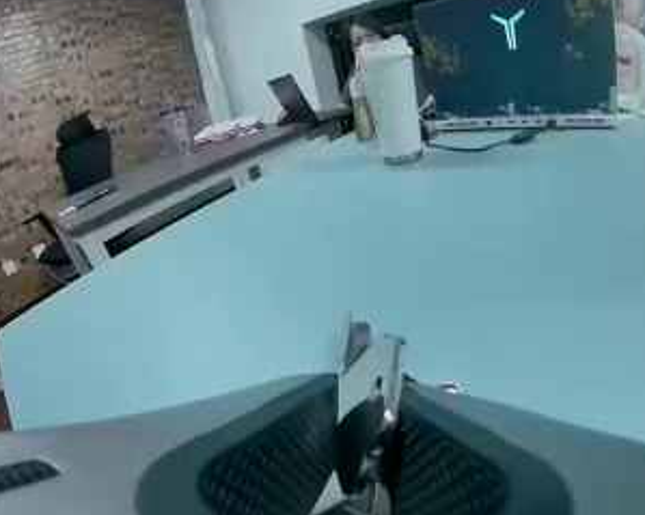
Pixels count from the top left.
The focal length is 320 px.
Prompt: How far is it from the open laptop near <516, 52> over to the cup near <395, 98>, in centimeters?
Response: I get 23.3 centimeters.

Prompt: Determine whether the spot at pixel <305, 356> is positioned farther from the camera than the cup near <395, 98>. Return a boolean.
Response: False

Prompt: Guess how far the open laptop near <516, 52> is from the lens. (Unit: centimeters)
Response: Maybe 39.5 centimeters.

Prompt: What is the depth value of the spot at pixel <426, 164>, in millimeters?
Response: 427 millimeters from the camera.

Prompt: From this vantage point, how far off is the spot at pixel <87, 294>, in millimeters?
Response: Around 352 millimeters.

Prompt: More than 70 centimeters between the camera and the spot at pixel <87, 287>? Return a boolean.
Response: False

